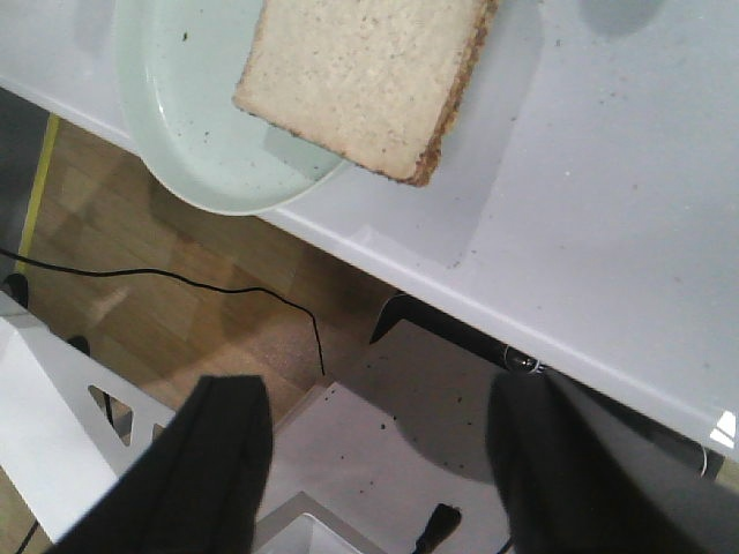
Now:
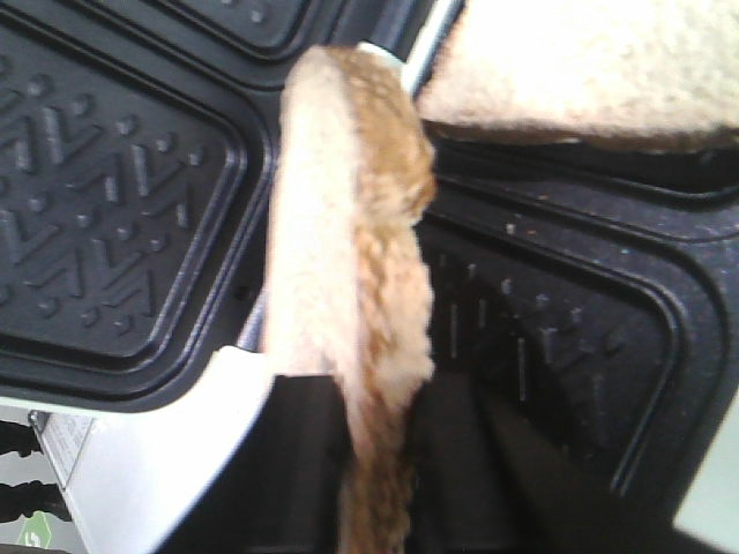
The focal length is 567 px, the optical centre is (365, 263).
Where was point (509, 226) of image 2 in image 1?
out of view
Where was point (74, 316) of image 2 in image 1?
out of view
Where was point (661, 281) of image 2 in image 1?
out of view
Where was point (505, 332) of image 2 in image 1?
out of view
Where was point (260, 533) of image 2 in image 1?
on the gripper
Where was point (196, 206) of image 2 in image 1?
out of view
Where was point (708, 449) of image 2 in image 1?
out of view
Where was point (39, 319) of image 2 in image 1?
out of view
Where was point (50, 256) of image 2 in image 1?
out of view
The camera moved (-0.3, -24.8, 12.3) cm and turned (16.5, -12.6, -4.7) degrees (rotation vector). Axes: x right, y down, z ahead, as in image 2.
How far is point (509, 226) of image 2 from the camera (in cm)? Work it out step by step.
In image 1: out of view, so can't triangulate
Depth ~ 17.3 cm
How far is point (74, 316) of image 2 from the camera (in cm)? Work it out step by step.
In image 1: out of view, so can't triangulate
Depth ~ 19.4 cm
